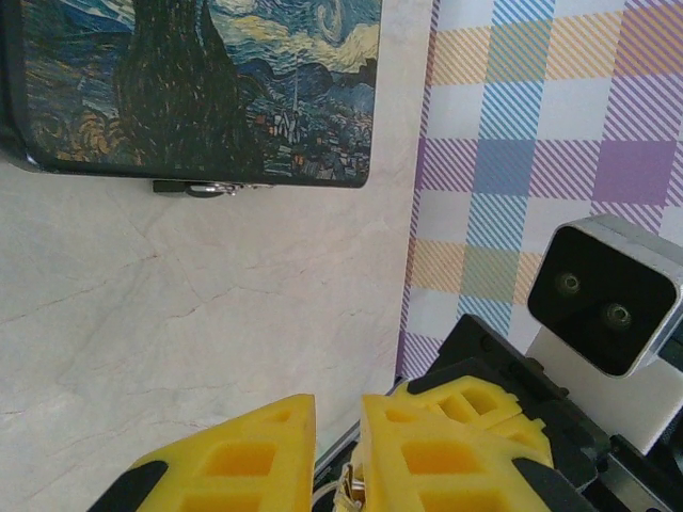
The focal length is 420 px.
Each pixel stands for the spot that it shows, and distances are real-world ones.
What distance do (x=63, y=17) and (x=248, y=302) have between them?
10.04 inches

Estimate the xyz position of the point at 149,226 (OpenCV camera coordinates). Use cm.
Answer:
(-11.7, -1.9, 26.3)

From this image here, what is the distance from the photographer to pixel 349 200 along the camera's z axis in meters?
0.489

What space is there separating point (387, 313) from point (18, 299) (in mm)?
509

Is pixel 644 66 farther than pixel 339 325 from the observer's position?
Yes

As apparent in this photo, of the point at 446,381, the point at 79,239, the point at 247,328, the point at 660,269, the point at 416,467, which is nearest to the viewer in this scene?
the point at 416,467

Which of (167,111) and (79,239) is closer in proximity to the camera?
(167,111)

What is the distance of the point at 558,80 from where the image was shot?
2.055 ft

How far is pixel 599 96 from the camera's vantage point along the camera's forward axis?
60.3 centimetres

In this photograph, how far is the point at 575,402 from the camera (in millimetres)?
163

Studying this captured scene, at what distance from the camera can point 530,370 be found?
0.158m

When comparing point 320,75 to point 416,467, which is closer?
point 416,467

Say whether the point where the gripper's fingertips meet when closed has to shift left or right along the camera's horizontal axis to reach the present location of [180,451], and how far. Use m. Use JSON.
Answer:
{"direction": "left", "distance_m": 0.025}

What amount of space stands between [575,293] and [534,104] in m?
0.606

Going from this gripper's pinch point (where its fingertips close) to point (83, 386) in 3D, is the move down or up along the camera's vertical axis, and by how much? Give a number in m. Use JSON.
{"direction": "down", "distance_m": 0.040}

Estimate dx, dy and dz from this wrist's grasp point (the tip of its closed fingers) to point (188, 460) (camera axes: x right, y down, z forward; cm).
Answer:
(-2.3, -0.4, -3.0)

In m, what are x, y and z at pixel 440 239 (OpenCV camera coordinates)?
(0.185, -0.032, 0.740)

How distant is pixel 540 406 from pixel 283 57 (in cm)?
20.0

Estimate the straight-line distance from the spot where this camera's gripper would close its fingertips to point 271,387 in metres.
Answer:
0.332

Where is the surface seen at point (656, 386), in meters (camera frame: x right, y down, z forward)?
(0.109, 0.044, 0.141)

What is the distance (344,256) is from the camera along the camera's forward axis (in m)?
0.495

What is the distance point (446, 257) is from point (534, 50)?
351 mm

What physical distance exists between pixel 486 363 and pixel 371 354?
1.511 feet

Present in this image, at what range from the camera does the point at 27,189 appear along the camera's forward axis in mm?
200

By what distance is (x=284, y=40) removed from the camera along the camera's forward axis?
8.59 inches

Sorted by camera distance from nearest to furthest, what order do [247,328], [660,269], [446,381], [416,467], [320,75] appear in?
1. [416,467]
2. [660,269]
3. [446,381]
4. [320,75]
5. [247,328]

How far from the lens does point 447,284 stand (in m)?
0.741
